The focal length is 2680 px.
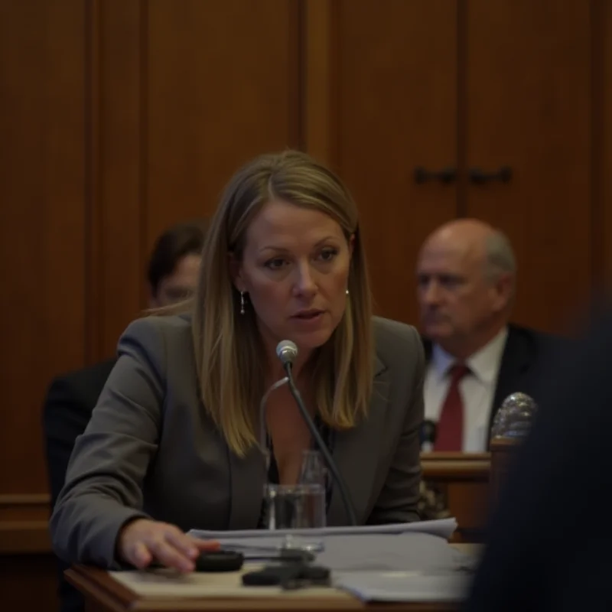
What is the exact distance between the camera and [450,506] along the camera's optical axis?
652 cm

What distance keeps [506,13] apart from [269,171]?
4.44m

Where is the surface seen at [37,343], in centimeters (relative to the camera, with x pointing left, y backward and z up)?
(88, -875, -12)

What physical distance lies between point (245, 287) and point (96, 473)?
83cm

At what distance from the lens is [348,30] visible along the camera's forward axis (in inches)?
368

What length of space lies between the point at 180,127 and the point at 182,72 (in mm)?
186

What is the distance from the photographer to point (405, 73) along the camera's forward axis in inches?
371

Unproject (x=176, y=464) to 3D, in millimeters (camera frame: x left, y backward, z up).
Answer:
(232, -4785, -284)

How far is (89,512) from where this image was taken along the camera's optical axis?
4195 millimetres

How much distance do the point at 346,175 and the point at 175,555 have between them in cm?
587

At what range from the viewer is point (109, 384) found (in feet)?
15.8

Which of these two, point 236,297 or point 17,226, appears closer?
point 236,297

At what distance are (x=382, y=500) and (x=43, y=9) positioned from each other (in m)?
3.90

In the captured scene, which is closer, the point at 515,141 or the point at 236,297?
the point at 236,297

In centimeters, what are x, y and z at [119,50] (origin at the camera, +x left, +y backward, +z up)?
(62, -894, 85)

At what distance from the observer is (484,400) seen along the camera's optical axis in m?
9.10

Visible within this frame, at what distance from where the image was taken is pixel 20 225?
344 inches

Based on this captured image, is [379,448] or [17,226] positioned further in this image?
[17,226]

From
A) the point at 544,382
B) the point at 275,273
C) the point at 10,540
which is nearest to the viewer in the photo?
the point at 544,382

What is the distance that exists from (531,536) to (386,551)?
2.62 metres

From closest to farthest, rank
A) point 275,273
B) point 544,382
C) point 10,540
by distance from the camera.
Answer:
point 544,382, point 275,273, point 10,540

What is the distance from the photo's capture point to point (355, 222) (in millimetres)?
5207

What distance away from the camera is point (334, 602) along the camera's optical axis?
317 centimetres
